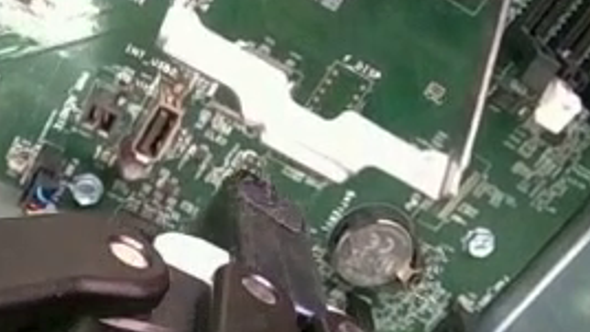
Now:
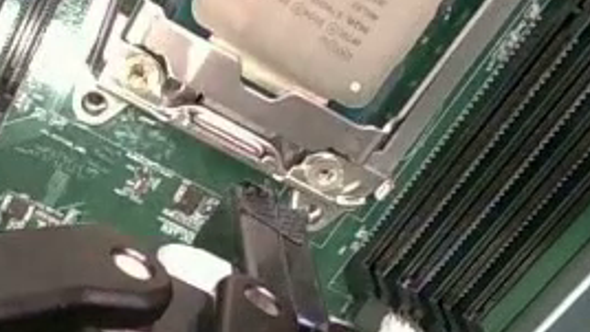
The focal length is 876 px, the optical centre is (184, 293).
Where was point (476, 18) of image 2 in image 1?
out of view
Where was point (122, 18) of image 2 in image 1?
out of view
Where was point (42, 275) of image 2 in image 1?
on the gripper
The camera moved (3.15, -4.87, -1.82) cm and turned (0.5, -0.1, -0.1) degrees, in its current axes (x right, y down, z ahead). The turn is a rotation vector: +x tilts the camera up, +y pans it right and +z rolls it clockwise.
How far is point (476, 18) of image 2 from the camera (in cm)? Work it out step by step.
In image 1: out of view, so can't triangulate
Depth by eye ≈ 17.7 cm
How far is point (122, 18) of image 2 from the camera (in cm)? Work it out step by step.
In image 1: out of view, so can't triangulate
Depth by eye ≈ 17.7 cm
